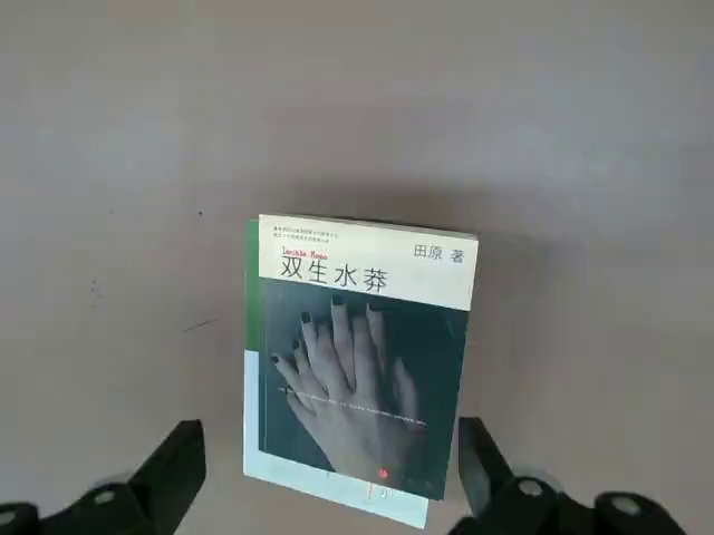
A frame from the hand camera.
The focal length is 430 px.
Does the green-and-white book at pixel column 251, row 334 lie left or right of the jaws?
Left.
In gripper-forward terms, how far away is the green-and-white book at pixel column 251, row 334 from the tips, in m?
0.21 metres.
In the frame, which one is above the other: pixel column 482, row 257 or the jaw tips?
Pixel column 482, row 257.
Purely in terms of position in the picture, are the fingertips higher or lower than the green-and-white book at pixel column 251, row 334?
Lower.
